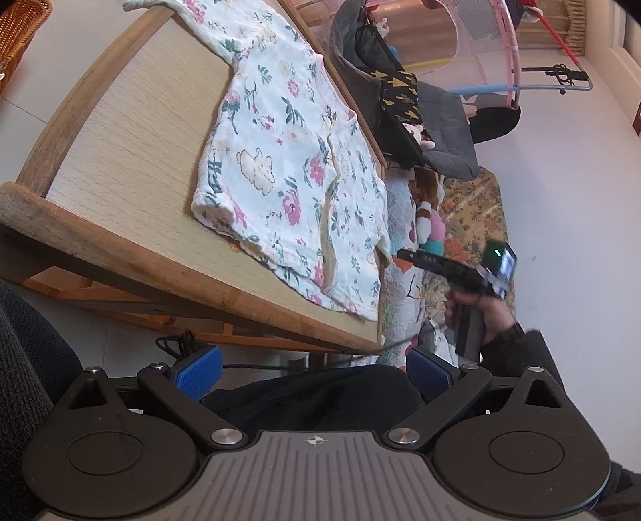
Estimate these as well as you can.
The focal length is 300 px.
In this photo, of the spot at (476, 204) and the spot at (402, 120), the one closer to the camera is the spot at (402, 120).
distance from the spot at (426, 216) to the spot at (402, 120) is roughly 48.6cm
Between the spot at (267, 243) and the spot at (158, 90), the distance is 13.2cm.
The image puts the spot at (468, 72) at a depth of 112.9cm.
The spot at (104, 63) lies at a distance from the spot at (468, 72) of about 166.2cm.
